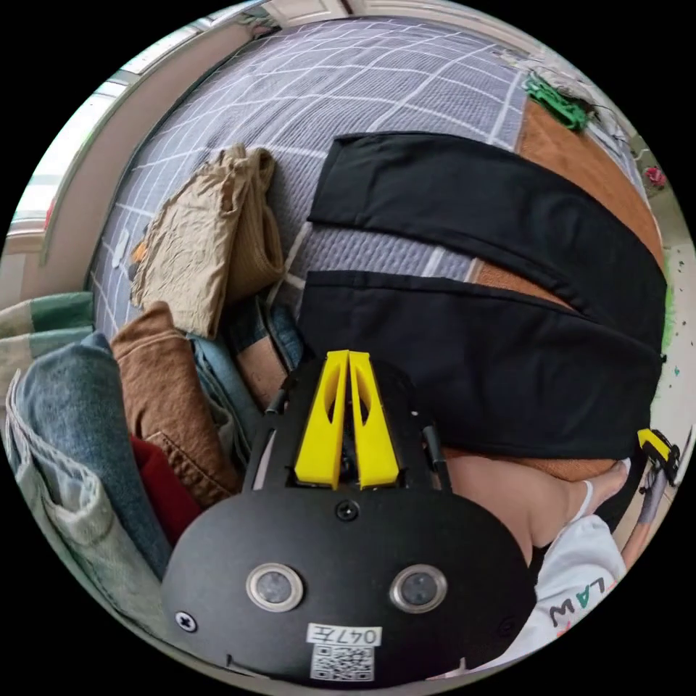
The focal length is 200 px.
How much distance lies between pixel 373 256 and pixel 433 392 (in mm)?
217

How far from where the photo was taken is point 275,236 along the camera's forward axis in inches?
11.49

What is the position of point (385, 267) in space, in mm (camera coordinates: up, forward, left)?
(125, 278, -52)

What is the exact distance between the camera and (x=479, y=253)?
0.788 feet

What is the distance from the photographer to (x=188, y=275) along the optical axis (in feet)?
0.838

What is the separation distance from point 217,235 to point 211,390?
0.218m

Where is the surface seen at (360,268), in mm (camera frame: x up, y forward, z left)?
(125, 286, -17)

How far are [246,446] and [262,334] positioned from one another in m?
0.160

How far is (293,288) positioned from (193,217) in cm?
22.0

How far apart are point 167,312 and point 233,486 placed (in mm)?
210

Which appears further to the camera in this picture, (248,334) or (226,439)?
(248,334)

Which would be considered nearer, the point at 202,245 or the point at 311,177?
the point at 202,245

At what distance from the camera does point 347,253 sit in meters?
0.288

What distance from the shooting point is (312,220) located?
28.5 cm

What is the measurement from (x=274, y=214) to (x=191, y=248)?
0.157 meters

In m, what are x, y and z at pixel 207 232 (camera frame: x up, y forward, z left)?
(0.172, 0.216, 0.201)

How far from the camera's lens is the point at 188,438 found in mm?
139

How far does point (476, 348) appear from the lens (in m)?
0.261

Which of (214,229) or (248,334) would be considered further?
(248,334)

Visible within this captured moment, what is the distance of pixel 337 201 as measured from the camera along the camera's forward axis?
27.3 cm

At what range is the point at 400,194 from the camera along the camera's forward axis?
251mm
